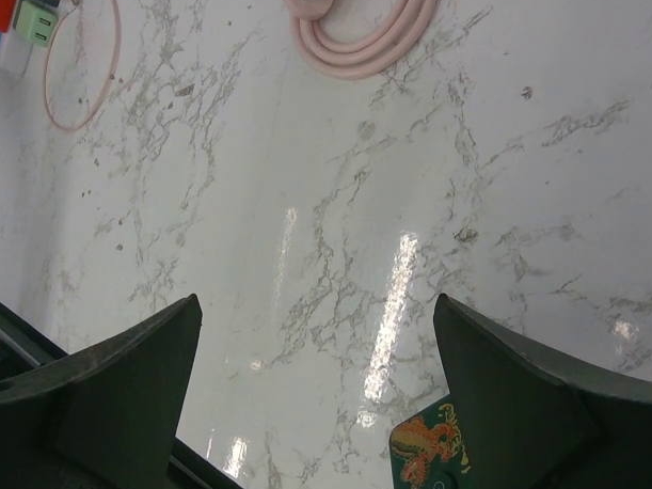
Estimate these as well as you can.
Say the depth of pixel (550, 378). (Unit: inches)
3.1 inches
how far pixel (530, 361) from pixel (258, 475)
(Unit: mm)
285 millimeters
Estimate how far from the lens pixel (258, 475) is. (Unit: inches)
12.3 inches
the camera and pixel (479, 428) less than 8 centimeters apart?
no
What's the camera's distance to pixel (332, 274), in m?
0.286 meters
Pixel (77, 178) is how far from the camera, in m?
0.468 meters
